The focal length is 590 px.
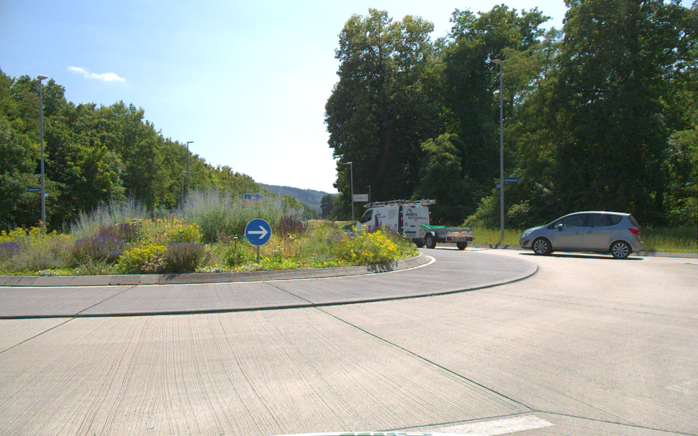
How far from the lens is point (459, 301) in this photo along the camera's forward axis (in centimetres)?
974

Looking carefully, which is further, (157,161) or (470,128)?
(157,161)

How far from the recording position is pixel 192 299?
31.7 ft

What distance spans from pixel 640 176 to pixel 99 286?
32023mm

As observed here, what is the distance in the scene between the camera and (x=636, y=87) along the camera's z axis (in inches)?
1339

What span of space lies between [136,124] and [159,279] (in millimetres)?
68442

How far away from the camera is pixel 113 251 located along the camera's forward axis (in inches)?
498

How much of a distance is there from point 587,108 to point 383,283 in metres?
28.6

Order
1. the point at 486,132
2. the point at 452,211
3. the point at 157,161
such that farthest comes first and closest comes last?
the point at 157,161
the point at 486,132
the point at 452,211

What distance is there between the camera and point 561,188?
3902 centimetres

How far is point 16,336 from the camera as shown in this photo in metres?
7.12

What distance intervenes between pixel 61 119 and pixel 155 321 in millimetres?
62577

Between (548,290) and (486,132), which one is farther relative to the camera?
(486,132)

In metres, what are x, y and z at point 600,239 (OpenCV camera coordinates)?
(8.64, 0.86, 20.67)

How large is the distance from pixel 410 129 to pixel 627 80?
90.0 ft

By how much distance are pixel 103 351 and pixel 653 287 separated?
33.6 ft

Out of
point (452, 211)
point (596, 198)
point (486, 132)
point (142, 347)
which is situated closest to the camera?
point (142, 347)

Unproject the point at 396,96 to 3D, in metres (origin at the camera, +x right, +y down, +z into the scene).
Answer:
(4.10, -11.03, 57.70)

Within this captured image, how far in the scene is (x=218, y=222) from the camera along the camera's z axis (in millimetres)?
16363

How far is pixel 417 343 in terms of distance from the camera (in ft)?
22.0

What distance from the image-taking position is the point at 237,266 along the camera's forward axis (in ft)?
40.8

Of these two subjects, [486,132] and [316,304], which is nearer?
[316,304]

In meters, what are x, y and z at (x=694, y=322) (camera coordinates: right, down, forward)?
(4.58, 1.39, 7.90)
